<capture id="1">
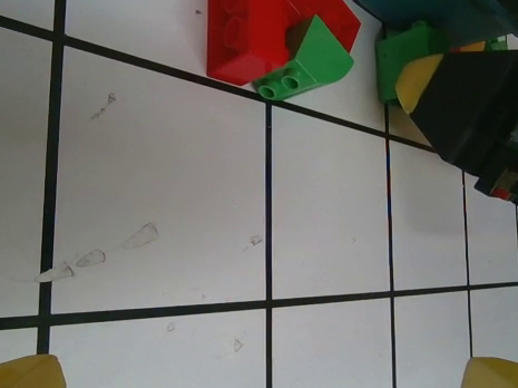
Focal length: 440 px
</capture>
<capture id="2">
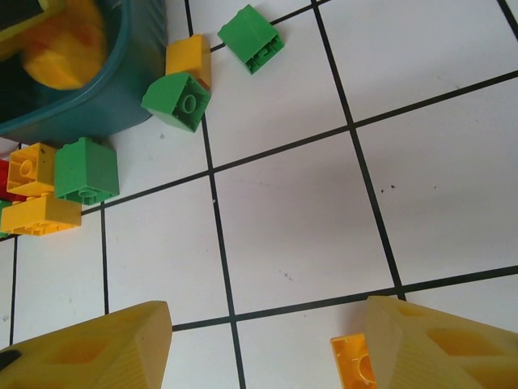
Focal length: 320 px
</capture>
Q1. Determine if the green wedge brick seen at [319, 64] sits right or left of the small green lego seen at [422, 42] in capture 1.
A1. left

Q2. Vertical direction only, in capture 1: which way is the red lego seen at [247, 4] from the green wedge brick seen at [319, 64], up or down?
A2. up

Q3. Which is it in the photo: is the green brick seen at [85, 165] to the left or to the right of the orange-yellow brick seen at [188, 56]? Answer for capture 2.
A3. left

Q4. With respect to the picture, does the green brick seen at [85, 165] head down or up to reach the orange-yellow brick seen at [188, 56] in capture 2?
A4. up

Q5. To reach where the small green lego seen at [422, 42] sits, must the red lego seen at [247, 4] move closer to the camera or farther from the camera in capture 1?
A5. farther

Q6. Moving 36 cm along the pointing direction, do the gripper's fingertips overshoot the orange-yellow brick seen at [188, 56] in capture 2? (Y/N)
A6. Y

